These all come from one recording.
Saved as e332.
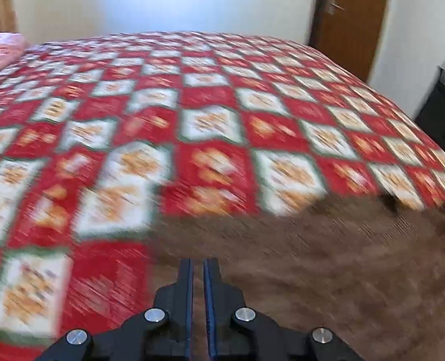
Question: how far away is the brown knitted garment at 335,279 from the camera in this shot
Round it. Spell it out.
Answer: eighteen centimetres

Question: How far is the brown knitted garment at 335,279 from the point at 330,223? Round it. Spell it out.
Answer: six centimetres

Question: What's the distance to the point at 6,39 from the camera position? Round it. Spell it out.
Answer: seventy-one centimetres

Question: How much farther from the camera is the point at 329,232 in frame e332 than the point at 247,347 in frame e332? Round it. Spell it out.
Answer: fifteen centimetres

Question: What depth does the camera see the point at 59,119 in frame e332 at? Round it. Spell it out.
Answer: thirty-three centimetres

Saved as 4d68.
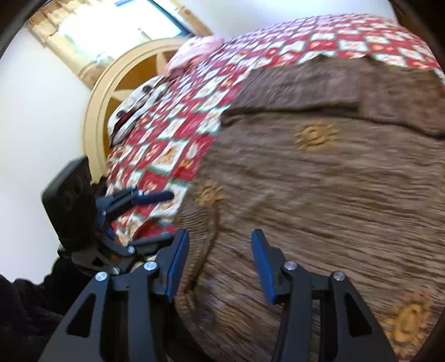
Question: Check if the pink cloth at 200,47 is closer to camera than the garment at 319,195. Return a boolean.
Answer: false

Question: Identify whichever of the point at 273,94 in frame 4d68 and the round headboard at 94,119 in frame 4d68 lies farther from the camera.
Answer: the round headboard at 94,119 in frame 4d68

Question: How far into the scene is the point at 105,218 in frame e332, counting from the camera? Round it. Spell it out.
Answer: twenty centimetres

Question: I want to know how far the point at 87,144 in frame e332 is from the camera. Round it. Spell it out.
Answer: twenty-eight centimetres

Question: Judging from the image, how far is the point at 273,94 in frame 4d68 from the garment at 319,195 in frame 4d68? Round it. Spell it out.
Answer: seventeen centimetres

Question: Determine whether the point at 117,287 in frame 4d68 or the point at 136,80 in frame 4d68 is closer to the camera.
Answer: the point at 117,287 in frame 4d68

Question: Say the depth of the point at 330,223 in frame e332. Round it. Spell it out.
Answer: twenty-two centimetres

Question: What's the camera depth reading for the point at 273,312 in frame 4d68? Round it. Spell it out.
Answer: eleven centimetres

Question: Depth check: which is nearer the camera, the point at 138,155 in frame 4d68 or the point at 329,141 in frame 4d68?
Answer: the point at 329,141 in frame 4d68

